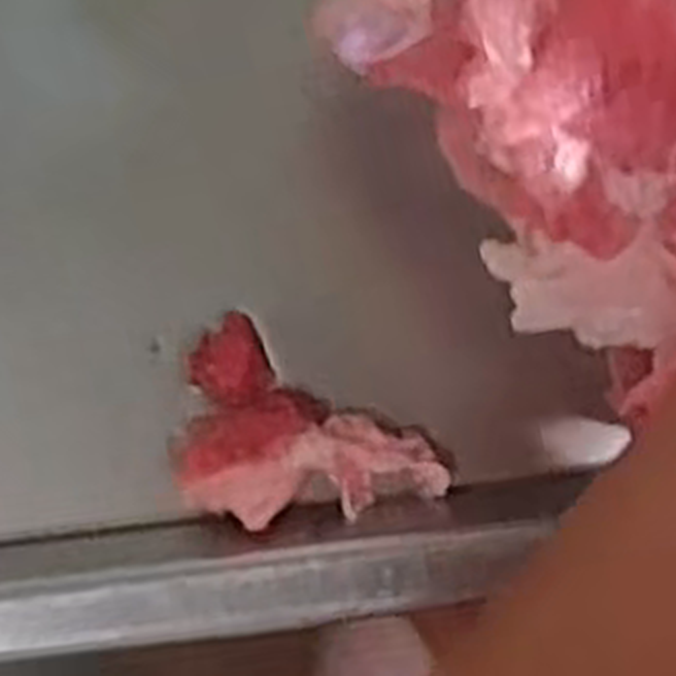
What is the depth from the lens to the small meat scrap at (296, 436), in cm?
52.5
